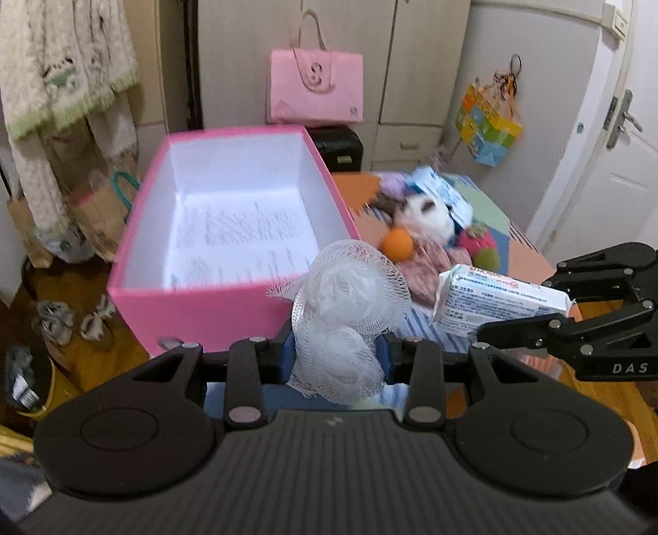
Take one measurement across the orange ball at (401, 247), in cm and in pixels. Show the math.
True span ≈ 4.4 cm
Edge pixels: (386, 234), (412, 257)
Apparent span = √((412 - 386)² + (257 - 234)²) = 35 px
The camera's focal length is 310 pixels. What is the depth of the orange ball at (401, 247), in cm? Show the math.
Depth = focal length × true span / apparent span = 310 × 4.4 / 35 = 39.0 cm
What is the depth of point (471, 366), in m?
0.086
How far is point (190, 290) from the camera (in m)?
0.193
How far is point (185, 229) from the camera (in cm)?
39.2
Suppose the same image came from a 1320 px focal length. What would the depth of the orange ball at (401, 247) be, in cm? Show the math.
Depth = focal length × true span / apparent span = 1320 × 4.4 / 35 = 165.9 cm
